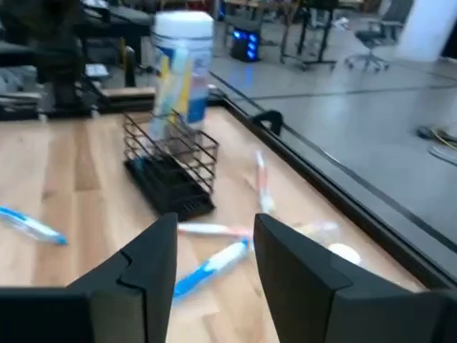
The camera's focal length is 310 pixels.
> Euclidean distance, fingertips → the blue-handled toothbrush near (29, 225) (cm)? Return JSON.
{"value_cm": 33.1}
